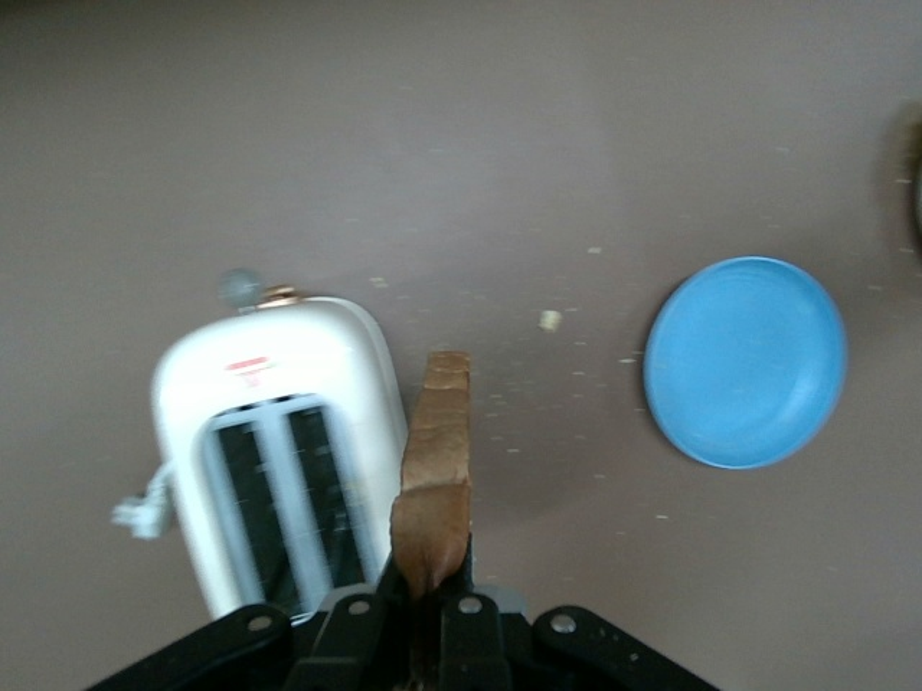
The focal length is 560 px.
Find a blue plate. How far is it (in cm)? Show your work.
Pixel: (744, 360)
Edge pixels: (711, 464), (779, 261)
Apparent size = √((779 - 711)² + (464 - 261)²) = 214 px
Actual size ≈ 19.9 cm
Depth = focal length × actual size / apparent size = 560 × 19.9 / 214 = 52.1 cm
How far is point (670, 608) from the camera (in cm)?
55.7
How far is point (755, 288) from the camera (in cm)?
52.3
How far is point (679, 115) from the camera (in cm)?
50.3
